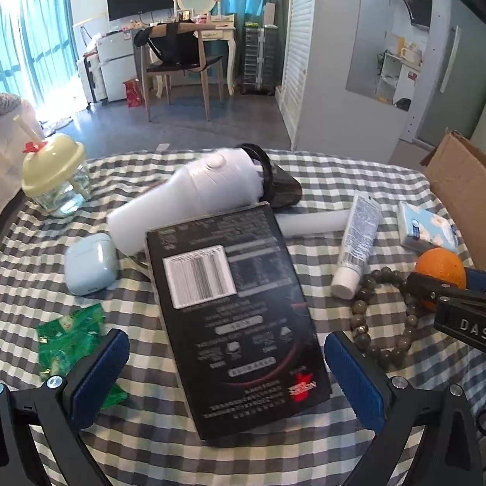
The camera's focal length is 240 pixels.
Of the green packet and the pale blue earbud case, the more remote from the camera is the pale blue earbud case.
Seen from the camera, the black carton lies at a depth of 11.8 centimetres.
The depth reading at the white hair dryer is 13.0 centimetres.
